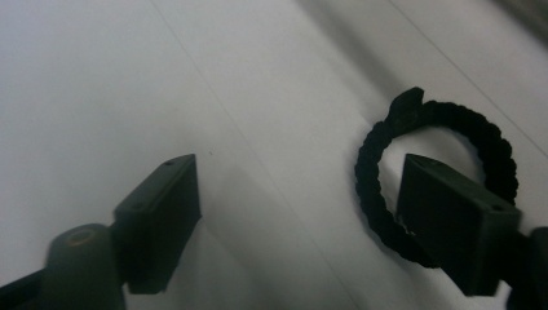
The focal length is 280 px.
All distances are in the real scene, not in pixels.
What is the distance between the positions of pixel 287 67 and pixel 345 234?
73mm

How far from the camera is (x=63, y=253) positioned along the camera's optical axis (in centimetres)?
5.6

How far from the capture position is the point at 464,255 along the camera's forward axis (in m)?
0.06

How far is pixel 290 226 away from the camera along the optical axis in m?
0.10

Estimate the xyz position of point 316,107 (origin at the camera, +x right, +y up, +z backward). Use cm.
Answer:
(1.8, 2.0, -11.7)

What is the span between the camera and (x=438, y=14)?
0.409 feet

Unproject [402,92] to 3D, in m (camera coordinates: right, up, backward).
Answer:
(0.054, 0.026, -0.116)

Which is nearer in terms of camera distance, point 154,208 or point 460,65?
point 154,208

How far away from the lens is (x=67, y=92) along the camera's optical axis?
0.410 ft

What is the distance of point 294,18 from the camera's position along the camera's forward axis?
129 millimetres

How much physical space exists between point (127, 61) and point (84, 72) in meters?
0.02

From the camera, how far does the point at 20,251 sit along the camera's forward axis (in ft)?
0.35

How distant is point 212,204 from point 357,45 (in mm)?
92

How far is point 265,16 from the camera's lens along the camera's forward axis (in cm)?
13.0

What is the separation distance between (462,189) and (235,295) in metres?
0.08

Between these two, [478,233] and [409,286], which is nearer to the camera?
[478,233]

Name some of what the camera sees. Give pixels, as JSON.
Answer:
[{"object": "black braided cord ring", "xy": [388, 160]}]

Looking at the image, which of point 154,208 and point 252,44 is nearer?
point 154,208
